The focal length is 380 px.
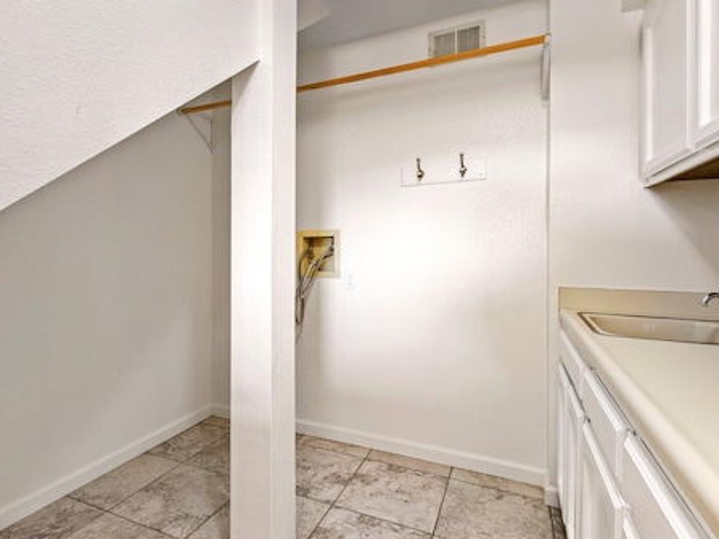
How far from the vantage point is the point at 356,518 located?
1764mm

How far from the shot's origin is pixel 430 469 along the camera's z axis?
2190 mm

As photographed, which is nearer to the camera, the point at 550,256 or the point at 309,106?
the point at 550,256

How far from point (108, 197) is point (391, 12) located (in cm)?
187

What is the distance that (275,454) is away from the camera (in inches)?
54.8

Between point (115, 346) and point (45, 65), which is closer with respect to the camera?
point (45, 65)

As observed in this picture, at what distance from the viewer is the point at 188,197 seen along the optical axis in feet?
8.36

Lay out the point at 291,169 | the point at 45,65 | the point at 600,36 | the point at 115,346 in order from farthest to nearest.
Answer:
the point at 115,346
the point at 600,36
the point at 291,169
the point at 45,65

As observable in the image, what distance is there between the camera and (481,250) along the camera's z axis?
2.09 meters

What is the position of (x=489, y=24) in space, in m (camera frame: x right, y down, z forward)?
(0.69, -1.32, 2.05)

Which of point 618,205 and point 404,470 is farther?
point 404,470

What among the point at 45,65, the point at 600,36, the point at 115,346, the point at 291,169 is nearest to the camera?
the point at 45,65

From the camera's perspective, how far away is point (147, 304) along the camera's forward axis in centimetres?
229

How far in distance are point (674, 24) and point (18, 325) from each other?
2.83 metres

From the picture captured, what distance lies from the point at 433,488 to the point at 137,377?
69.9 inches

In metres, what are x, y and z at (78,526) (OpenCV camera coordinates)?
(-1.24, 1.12, 1.63)

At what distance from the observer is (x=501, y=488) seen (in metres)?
2.03

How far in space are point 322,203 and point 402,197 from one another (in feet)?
1.74

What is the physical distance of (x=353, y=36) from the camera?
2268 mm

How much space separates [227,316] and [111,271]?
0.87m

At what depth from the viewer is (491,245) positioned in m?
2.07

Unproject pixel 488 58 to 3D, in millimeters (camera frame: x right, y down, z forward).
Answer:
(668, -1114, 2015)

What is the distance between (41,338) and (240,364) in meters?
1.12
